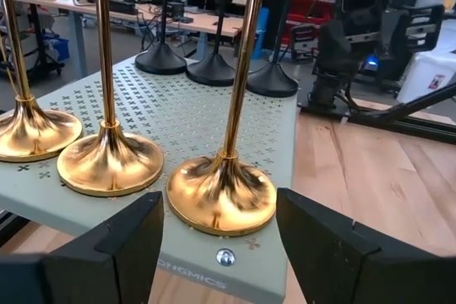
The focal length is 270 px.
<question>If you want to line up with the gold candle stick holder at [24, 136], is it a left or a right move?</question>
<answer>left</answer>
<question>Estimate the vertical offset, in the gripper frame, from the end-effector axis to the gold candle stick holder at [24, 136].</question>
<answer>up by 6 mm</answer>
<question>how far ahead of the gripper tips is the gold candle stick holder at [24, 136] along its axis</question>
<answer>73 mm</answer>
